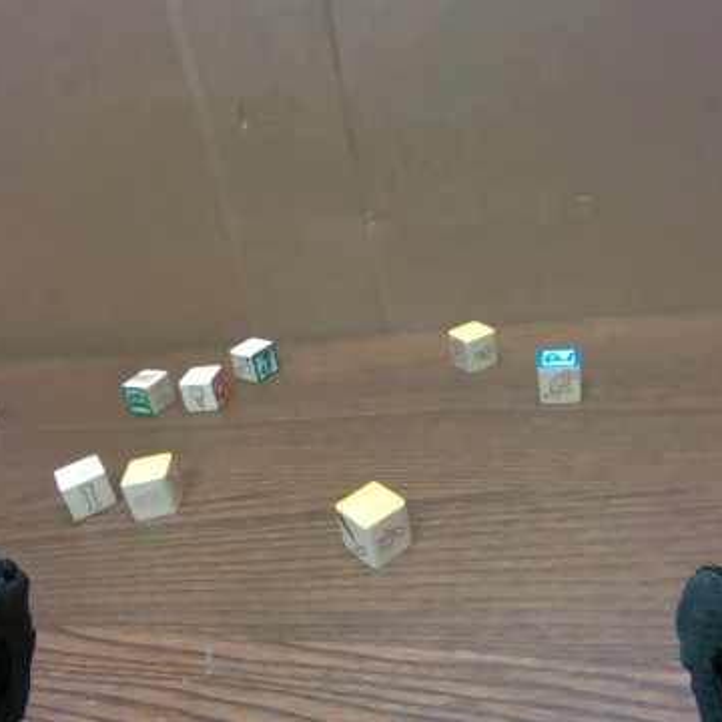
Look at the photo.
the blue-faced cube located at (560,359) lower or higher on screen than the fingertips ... higher
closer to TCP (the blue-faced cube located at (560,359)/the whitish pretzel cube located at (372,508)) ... whitish pretzel cube
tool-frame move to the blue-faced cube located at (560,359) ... 134 mm right, 123 mm down, 353 mm forward
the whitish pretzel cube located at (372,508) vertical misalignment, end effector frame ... 152 mm down
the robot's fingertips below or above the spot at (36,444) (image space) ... below
